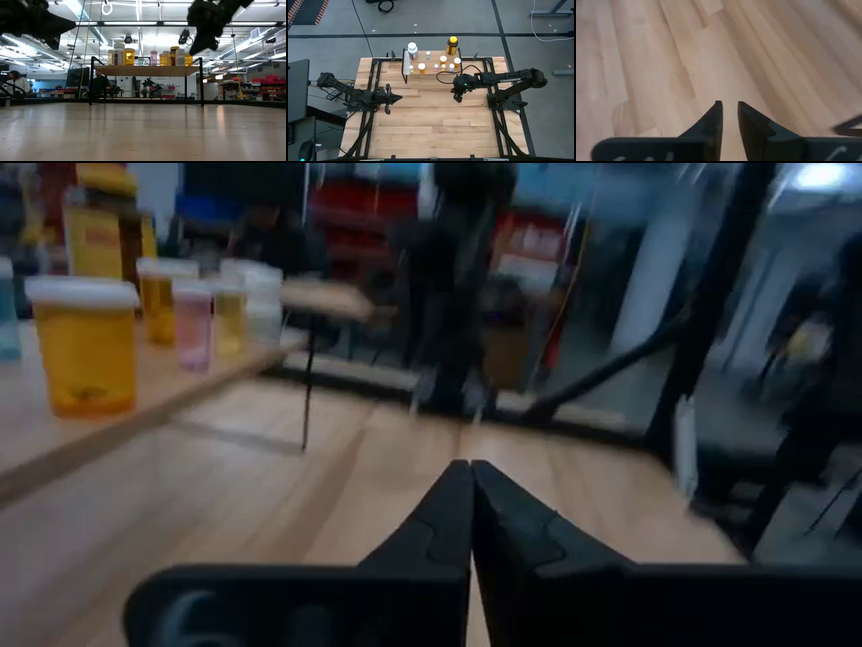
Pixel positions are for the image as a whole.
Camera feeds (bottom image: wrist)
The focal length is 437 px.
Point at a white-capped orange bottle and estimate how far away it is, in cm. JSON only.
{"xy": [83, 345], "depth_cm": 22.7}
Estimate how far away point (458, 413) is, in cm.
76.0
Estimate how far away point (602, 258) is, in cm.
484.6
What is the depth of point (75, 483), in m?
0.416
